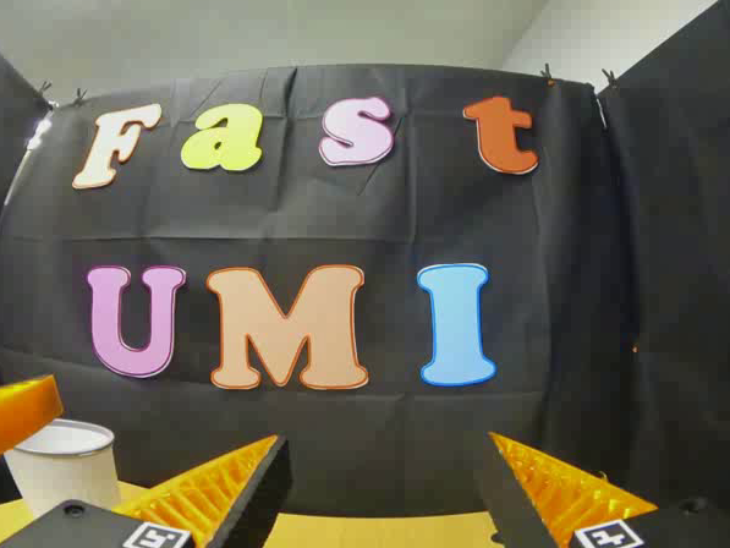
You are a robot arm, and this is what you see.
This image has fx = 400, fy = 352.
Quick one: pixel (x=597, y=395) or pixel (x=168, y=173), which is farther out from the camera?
pixel (x=168, y=173)
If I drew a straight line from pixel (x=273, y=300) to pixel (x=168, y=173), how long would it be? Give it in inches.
18.7 inches
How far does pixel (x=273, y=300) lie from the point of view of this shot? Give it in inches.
33.0 inches
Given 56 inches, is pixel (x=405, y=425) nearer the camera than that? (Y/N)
Y
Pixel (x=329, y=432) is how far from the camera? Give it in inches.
30.4 inches
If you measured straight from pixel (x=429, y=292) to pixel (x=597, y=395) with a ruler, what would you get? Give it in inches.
19.4 inches
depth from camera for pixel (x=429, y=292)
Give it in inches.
33.1 inches
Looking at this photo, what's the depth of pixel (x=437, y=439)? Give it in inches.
30.1 inches
